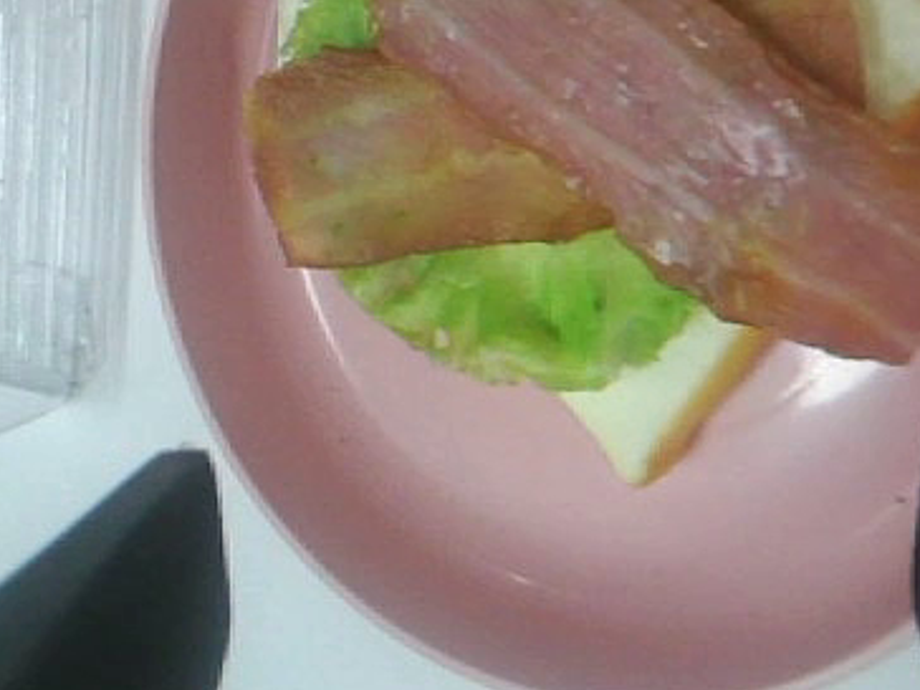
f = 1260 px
> Looking at this frame, how far are the fingertips from the bacon strip located at <830, 233>? Give it in centimeters. Digits only.
10.5
> Q: lateral offset of the plate located at <458, 506> from the end effector's fingertips. Give it in centimeters.
left: 1.7
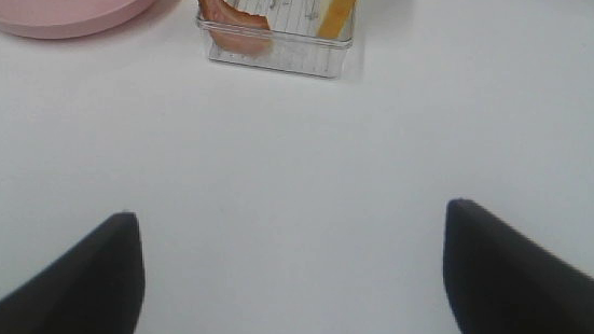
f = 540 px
> Looking at this frame, how far are the fingertips from the bacon strip located at <217, 10>? Give it in centimeters. Digits only.
35.5
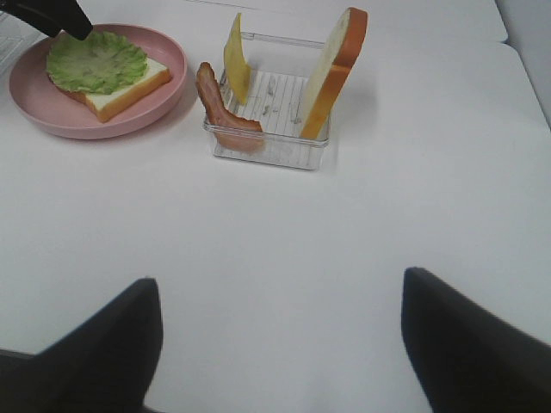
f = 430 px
> Looking at this frame, how far are the fingertips from the bacon strip located at <219, 115>? Give it in centimeters. Digits only.
35.5
